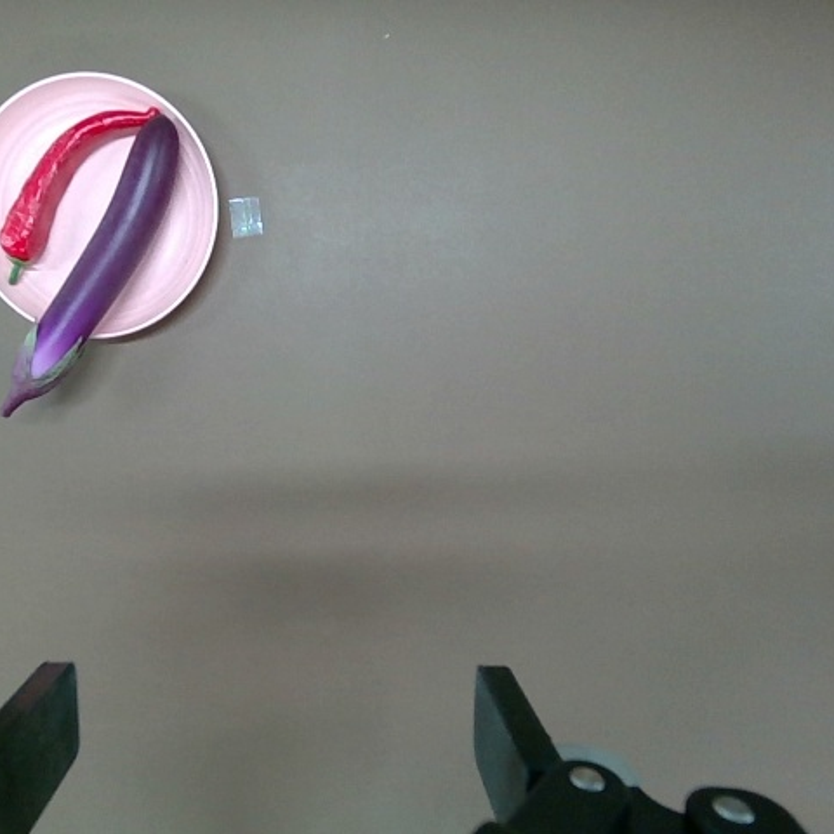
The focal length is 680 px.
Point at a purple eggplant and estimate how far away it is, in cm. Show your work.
Location: (51, 348)
Opposite edges: (27, 401), (175, 131)
Size in the image = √((175 - 27)² + (401 - 131)²) = 308 px
Actual size ≈ 23.0 cm
Depth = focal length × actual size / size in the image = 680 × 23.0 / 308 = 50.8 cm
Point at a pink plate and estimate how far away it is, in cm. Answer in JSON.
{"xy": [40, 112], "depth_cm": 51.6}
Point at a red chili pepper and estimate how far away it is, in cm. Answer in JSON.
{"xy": [25, 233], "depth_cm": 51.5}
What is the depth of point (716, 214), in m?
0.52
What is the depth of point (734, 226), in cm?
52.4
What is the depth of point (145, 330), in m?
0.55
